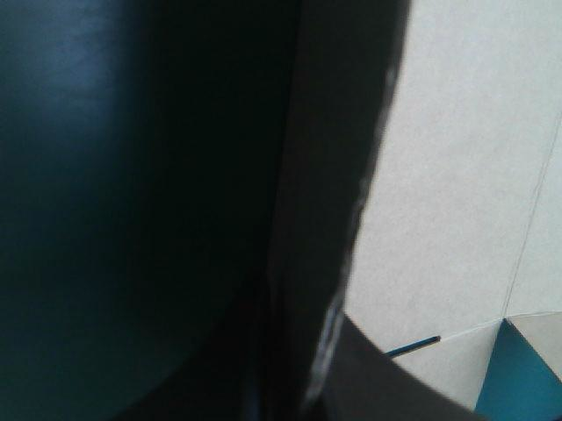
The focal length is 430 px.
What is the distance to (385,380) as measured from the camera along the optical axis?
68mm

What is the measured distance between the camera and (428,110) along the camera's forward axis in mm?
187

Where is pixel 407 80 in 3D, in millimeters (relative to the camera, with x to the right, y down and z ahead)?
(52, -44, 175)

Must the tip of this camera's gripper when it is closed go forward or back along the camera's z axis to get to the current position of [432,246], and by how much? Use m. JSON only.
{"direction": "forward", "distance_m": 0.098}

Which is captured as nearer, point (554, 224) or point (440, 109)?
point (440, 109)

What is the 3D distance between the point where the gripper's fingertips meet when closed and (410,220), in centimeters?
10.4

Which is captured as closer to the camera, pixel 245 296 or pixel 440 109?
pixel 245 296

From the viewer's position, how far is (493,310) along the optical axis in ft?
0.901

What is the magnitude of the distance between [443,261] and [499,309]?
8.3 centimetres

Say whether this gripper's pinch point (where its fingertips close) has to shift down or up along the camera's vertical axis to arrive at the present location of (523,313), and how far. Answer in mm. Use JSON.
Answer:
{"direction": "down", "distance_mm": 53}

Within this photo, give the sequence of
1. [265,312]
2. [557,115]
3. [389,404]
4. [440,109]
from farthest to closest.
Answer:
[557,115]
[440,109]
[265,312]
[389,404]

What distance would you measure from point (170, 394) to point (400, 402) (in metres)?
0.033

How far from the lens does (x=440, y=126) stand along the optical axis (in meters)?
0.194

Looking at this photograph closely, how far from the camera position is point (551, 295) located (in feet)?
1.032

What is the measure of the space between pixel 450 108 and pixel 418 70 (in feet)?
0.094

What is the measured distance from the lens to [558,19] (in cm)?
22.3

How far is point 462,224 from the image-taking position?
0.226m

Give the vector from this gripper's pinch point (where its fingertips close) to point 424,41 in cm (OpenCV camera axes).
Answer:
(5.7, -9.0, 5.4)

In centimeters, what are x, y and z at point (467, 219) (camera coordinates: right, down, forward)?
(9.9, 1.6, 22.8)

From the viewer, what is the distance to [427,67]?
0.179 meters

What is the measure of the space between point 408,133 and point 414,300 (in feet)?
0.302

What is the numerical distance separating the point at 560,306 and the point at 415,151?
23.8cm

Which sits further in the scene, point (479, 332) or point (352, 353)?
point (479, 332)

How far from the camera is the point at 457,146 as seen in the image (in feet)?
0.671

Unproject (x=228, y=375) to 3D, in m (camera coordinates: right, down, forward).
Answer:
(-0.008, 0.030, 0.070)

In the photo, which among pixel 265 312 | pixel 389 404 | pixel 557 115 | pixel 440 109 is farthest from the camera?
pixel 557 115

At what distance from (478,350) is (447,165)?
0.476 ft
